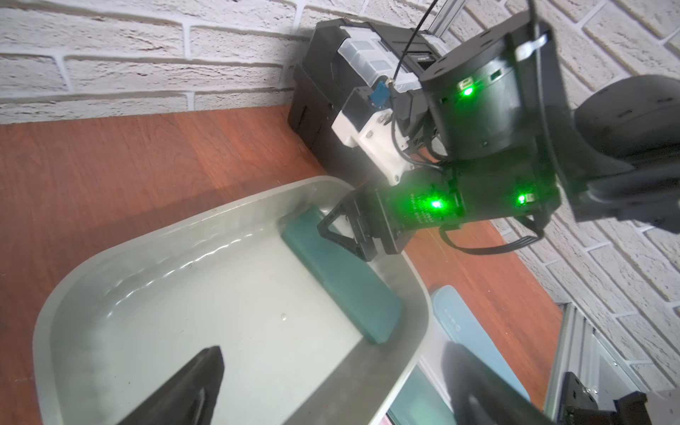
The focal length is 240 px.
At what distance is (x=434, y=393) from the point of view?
31.6 centimetres

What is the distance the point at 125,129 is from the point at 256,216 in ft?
0.73

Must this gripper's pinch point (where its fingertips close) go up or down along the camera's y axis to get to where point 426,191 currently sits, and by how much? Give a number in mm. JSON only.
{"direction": "up", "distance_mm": 72}

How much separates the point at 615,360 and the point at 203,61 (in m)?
1.02

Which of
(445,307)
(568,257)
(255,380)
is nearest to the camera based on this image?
(255,380)

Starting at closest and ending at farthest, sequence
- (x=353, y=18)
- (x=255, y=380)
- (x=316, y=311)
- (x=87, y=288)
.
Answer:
(x=87, y=288), (x=255, y=380), (x=316, y=311), (x=353, y=18)

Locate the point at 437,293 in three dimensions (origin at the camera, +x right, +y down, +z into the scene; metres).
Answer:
(0.174, 0.121, 0.405)

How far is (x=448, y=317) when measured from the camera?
39.1cm

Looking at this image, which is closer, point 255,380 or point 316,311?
point 255,380

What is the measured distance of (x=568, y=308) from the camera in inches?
22.59

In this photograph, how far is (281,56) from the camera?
1.396 feet

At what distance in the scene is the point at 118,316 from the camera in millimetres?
228

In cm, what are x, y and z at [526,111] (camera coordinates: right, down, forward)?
(12.3, -6.4, 15.3)

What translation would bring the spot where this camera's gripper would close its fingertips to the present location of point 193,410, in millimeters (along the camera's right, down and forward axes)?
(-45, 7, -20)

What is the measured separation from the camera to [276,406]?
247 mm

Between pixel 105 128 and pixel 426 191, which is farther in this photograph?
pixel 105 128

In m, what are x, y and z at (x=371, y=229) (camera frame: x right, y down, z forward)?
(0.037, 0.012, 0.249)

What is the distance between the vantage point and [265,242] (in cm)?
32.6

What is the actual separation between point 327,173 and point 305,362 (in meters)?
0.29

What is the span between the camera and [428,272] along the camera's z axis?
1.442 feet

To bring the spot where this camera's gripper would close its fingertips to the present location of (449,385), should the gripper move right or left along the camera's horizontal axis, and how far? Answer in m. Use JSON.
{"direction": "right", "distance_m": 0.043}

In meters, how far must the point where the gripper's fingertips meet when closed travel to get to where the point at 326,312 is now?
0.23

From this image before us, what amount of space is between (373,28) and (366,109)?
0.26m

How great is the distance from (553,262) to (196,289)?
763mm

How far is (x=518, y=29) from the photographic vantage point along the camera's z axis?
0.456 feet

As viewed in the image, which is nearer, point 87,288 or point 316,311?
point 87,288

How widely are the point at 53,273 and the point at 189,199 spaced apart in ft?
0.46
